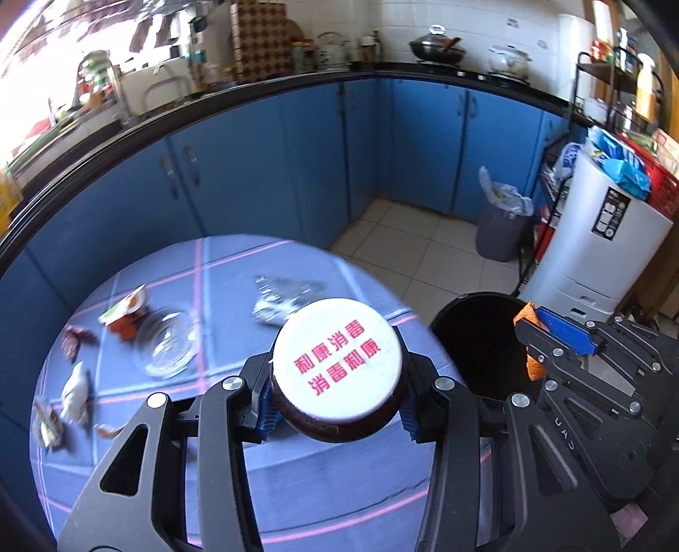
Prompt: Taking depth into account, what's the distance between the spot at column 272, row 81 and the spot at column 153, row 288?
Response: 653 millimeters

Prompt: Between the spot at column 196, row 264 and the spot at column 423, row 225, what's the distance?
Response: 1256 millimeters

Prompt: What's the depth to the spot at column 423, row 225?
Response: 1360 millimeters

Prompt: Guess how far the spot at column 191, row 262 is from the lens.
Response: 319 millimeters

